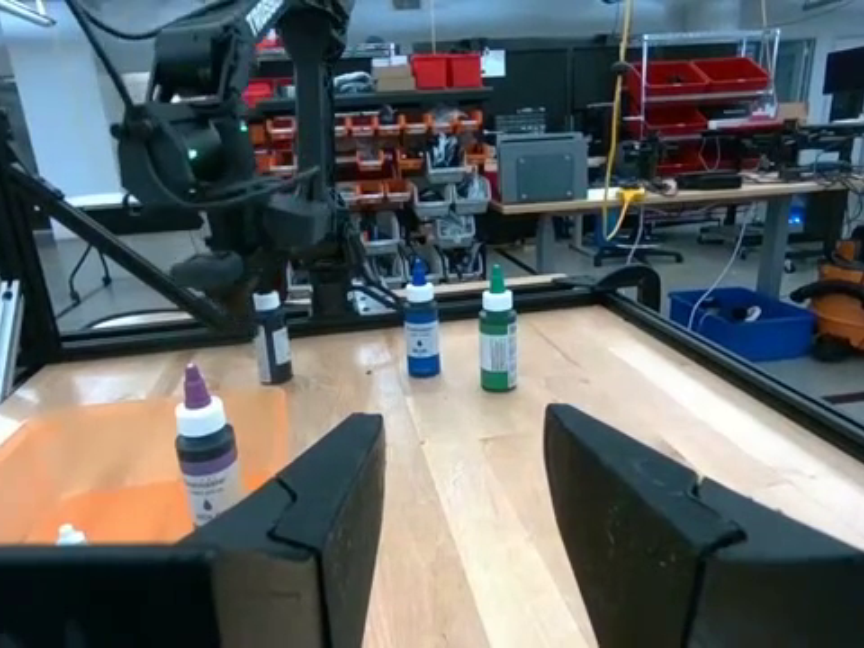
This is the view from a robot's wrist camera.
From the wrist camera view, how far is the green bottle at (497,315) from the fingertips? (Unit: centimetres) roughly 42.4 cm
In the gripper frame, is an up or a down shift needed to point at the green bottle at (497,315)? down
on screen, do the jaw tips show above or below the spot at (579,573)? above
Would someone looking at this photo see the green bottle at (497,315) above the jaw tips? yes
